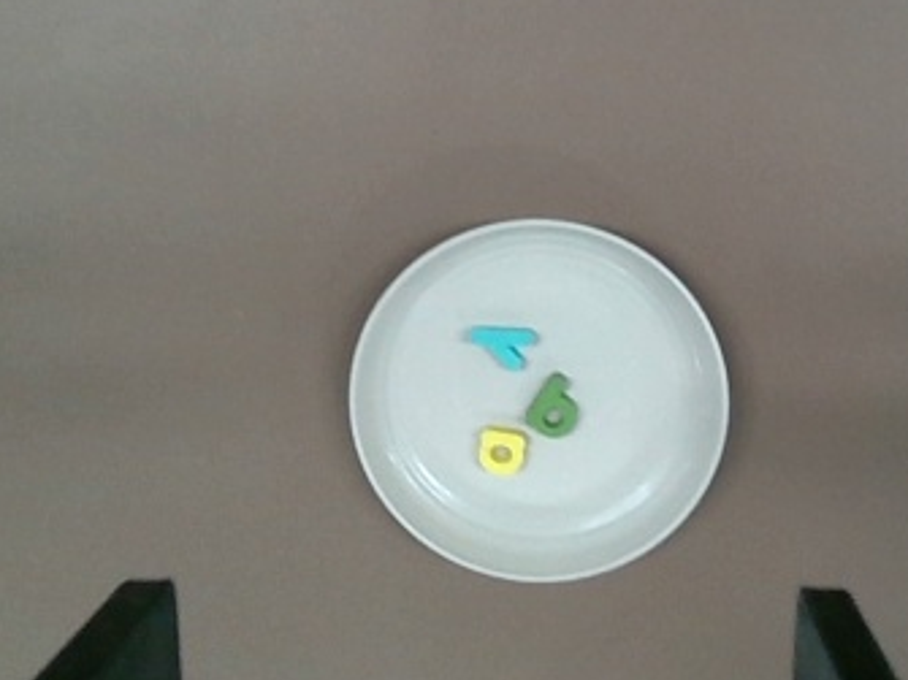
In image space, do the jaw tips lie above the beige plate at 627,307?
No.
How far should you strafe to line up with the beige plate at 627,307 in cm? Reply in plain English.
From here, 4.7 cm to the right.
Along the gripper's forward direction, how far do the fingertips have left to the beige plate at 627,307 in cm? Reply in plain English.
39.1 cm ahead.
